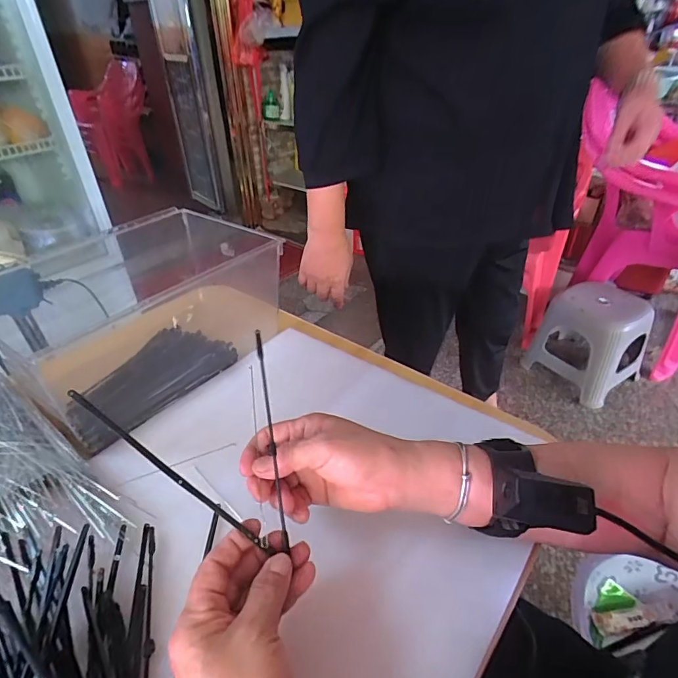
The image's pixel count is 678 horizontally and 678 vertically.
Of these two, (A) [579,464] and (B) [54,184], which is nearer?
(A) [579,464]

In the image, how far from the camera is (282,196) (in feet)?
9.078

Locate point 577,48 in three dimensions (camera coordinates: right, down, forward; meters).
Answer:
(0.355, -0.432, 0.657)

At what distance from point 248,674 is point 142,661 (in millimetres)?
109

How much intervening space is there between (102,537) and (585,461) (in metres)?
0.385

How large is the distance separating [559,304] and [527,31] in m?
1.141

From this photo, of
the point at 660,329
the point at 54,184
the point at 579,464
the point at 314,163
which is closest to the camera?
the point at 579,464

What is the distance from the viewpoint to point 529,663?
1.438 ft

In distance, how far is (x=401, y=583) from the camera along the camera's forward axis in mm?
350

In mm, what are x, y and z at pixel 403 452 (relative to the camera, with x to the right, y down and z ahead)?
(48, 84, 330)

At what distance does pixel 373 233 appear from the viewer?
79.5cm

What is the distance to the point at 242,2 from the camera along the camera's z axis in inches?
90.45

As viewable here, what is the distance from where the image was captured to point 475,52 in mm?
652

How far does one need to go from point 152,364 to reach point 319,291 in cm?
33.1

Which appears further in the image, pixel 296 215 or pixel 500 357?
pixel 296 215

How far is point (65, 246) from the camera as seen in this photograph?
146.2cm

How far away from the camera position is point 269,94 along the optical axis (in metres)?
2.564

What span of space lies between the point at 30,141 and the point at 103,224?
33.1 centimetres

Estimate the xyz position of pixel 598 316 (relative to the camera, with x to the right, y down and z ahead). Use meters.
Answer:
(0.824, -0.070, 1.403)

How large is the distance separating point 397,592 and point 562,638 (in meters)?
0.259

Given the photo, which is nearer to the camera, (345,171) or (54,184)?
(345,171)

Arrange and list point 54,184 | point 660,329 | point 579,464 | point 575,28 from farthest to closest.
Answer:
point 660,329 > point 54,184 > point 575,28 > point 579,464

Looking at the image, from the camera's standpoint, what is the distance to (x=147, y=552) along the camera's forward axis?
1.162 feet
